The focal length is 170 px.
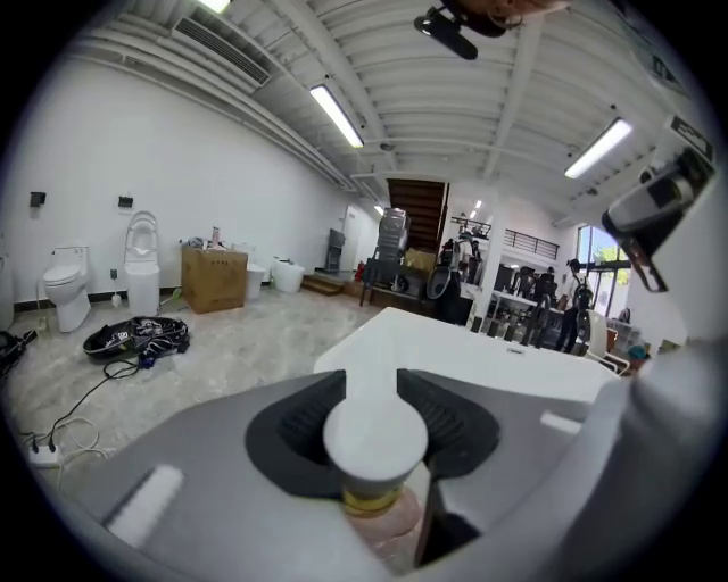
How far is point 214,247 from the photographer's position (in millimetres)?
1543

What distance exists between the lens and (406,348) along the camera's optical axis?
33.66 inches

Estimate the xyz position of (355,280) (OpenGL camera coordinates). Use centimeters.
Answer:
(-32.9, 18.4, -382.3)

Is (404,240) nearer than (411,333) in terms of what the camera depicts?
No

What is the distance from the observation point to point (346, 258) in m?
5.249

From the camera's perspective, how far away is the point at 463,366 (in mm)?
764

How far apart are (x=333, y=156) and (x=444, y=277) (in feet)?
10.400

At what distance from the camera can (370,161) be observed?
302.7cm

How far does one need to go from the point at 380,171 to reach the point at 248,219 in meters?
2.598

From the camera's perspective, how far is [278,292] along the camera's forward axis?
2.629 meters

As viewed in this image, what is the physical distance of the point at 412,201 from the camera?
3688mm

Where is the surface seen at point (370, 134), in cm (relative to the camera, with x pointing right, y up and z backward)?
(0.1, 242.3, -215.3)

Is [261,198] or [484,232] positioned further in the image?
[484,232]

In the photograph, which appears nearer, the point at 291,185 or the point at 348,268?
the point at 291,185

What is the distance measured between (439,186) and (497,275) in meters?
2.136

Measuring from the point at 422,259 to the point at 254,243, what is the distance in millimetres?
2836

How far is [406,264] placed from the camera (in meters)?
3.009

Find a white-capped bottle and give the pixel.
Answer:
(375, 438)
